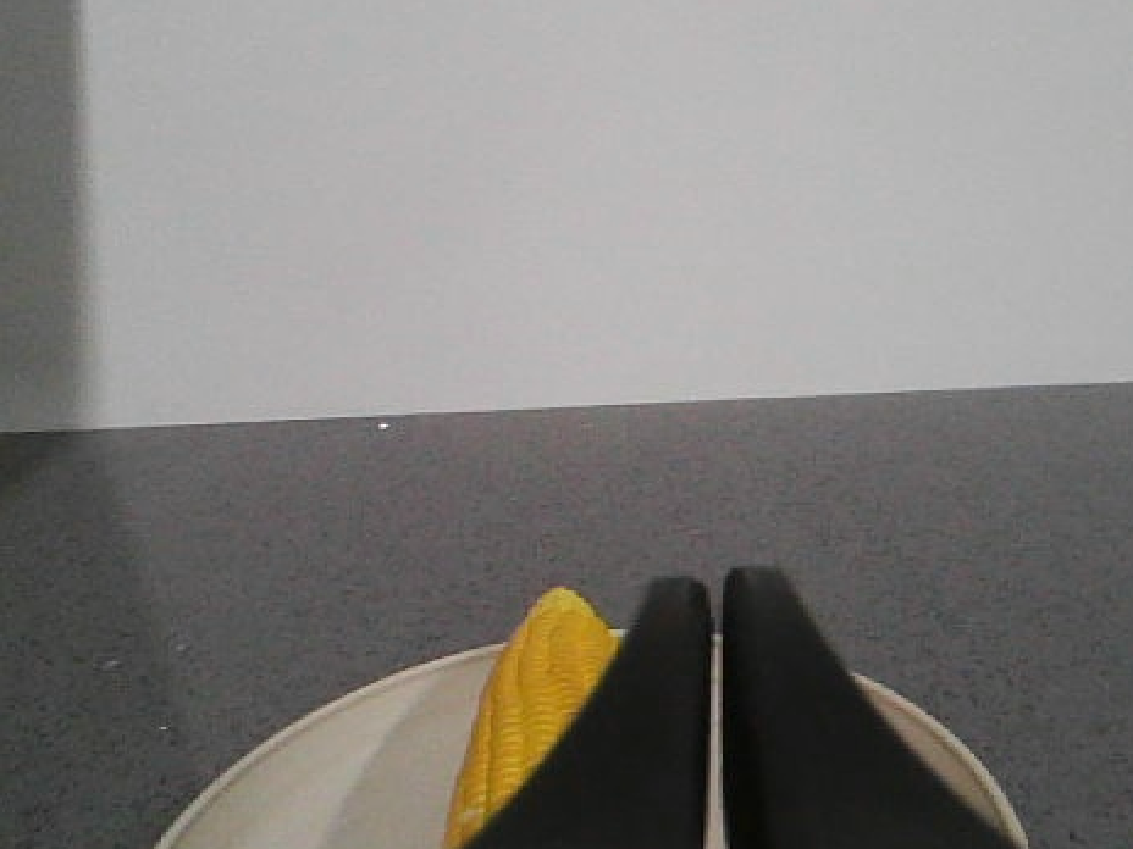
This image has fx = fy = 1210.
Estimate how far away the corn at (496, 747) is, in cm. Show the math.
Physical size ~ 6.7 cm
Edges: (444, 829), (589, 606)
Apparent size = sqrt((589 - 444)**2 + (829 - 606)**2) = 266 px
Distance = focal length * physical size / apparent size = 1210 * 6.7 / 266 = 30.5 cm
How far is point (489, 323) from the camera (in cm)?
67.1
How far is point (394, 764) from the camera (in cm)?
33.1
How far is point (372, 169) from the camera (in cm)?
64.2
